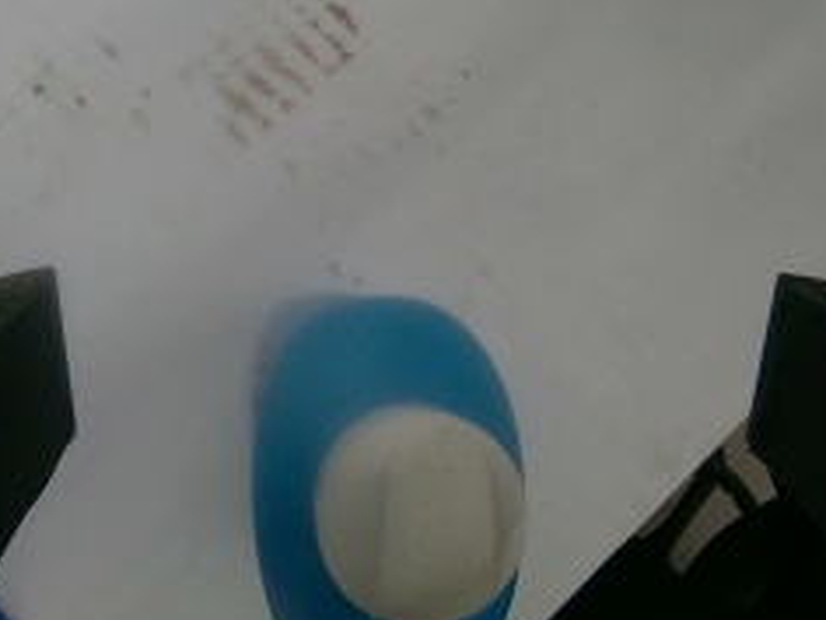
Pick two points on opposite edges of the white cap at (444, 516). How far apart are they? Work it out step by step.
Actual size: about 3.1 cm
Opposite edges: (316, 516), (523, 516)
Apparent size = 523 - 316 = 207 px
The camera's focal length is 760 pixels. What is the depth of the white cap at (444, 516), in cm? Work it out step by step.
Depth = focal length * actual size / apparent size = 760 * 3.1 / 207 = 11.4 cm
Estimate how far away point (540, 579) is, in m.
0.308
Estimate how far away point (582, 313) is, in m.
0.318
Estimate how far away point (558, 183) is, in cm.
32.1
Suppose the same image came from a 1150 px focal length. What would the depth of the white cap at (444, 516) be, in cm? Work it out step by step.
Depth = focal length * actual size / apparent size = 1150 * 3.1 / 207 = 17.2 cm
